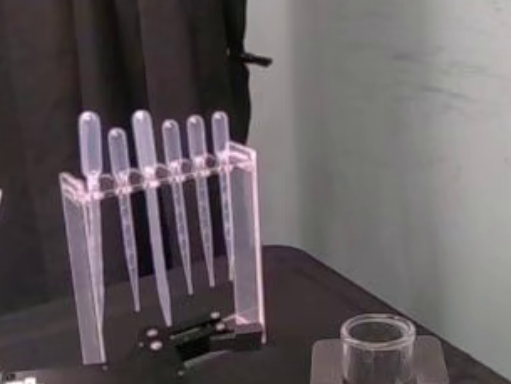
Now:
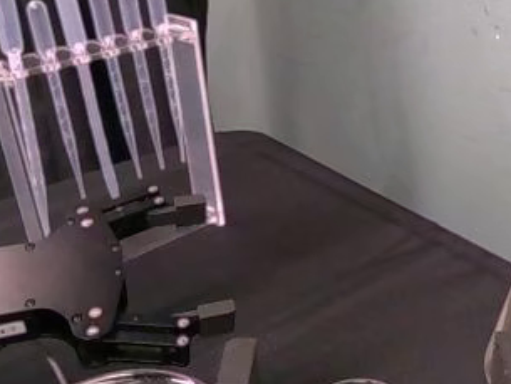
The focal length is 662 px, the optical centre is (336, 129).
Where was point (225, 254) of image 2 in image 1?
[266, 371]
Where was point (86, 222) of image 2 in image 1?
[155, 344]
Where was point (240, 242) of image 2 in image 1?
[280, 360]
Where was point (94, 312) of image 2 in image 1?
out of view
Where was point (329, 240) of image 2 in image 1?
hidden
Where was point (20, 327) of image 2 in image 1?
out of view
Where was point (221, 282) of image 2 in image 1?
out of view
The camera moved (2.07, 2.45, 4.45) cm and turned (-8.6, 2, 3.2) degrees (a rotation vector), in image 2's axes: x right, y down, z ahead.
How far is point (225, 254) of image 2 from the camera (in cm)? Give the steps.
Same point in image 1: (266, 371)
Lens distortion: small
With the camera's turn undone = (266, 371) rotated by (8.6, -2, -3.2) degrees = (256, 268)
Parallax in x = 256 − 225 = 31 px
Pixels from centre = 256 − 336 = -80 px
Depth = (focal length × move right − pixels from centre × move ahead) / parallax = (662 × 2.07 − (-80) × 4.45) / 31 = (1370.34 − (-356)) / 31 = 1726.34 / 31 = 55.7 cm
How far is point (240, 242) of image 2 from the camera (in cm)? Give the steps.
Same point in image 1: (280, 360)
Lens distortion: small
With the camera's turn undone = (280, 360) rotated by (8.6, -2, -3.2) degrees = (269, 257)
Parallax in x = 269 − 240 = 29 px
Pixels from centre = 269 − 336 = -67 px
Depth = (focal length × move right − pixels from centre × move ahead) / parallax = (662 × 2.07 − (-67) × 4.45) / 29 = (1370.34 − (-298.15)) / 29 = 1668.49 / 29 = 57.5 cm
